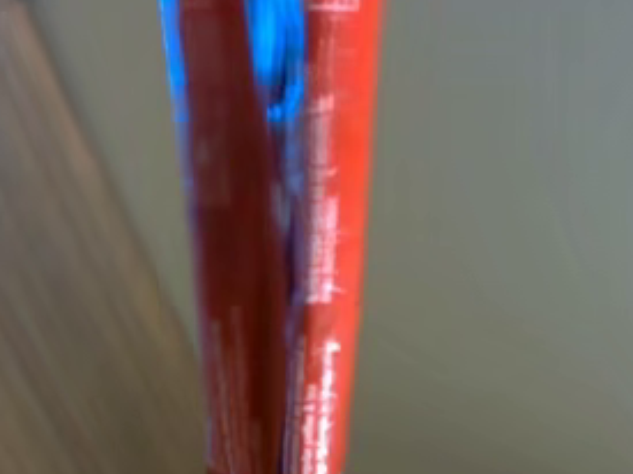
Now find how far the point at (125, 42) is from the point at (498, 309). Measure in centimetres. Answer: Around 23.4 centimetres.
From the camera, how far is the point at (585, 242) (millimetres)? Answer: Around 360 millimetres.
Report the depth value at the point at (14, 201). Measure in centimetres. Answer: Around 33.4 centimetres.
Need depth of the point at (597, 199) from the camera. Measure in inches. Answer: Around 13.4 inches.
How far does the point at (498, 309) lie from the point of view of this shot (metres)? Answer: Around 0.405 metres.
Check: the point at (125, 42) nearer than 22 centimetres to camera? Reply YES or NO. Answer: NO.
